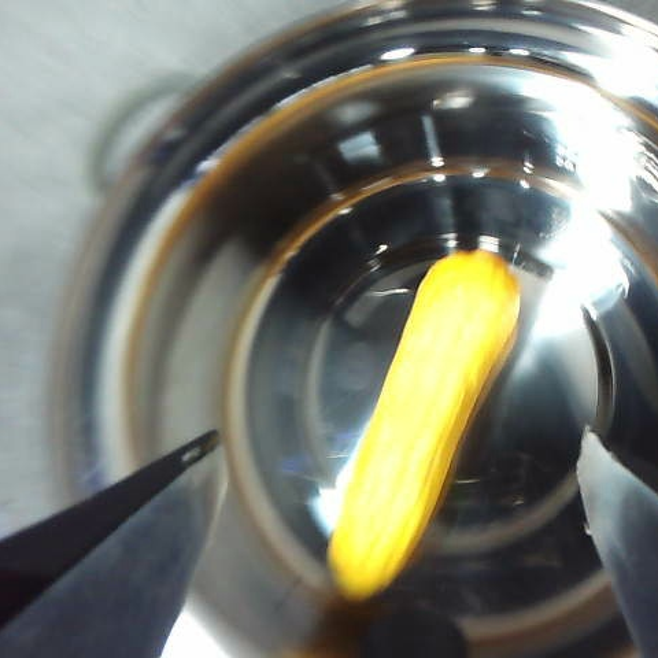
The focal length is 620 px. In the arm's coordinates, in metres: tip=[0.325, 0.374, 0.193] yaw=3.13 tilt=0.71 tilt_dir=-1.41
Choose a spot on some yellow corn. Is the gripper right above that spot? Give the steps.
Yellow corn: at (427, 411)
Spot straight below the gripper: (436, 479)
Error right in the image ≈ -0.002 m
Error up in the image ≈ 0.023 m
Image right, in the arm's axes = (cos(yaw), sin(yaw)) = (cos(3.13), sin(3.13)) = (-1.000, 0.012)
Image up, in the arm's axes = (-sin(yaw), cos(yaw)) = (-0.012, -1.000)
Move = error right × image right + error up × image up = -0.002 × (-1.000, 0.012) + 0.023 × (-0.012, -1.000) = (0.002, -0.023) m
Goal = tip + move = (0.325, 0.374) + (0.002, -0.023) = (0.327, 0.351) m
Length of the move = √(0.002² + (-0.023)²) = 0.023 m
Lined up (within 0.02 m)? 0.023 ≥ 0.02, so no
